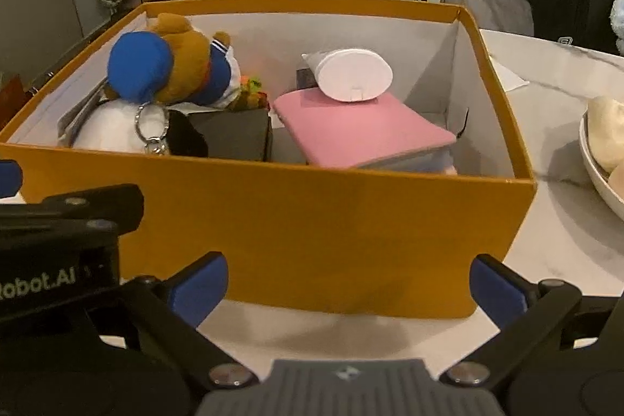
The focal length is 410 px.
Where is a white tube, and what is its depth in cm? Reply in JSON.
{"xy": [352, 75], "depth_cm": 22.5}
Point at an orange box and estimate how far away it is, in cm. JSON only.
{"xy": [270, 229], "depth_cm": 18.0}
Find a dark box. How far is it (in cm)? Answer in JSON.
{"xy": [238, 132], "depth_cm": 30.6}
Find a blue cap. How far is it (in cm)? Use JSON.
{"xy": [168, 61], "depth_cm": 23.0}
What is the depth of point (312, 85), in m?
0.303
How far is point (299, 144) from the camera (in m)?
0.204
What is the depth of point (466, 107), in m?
0.289
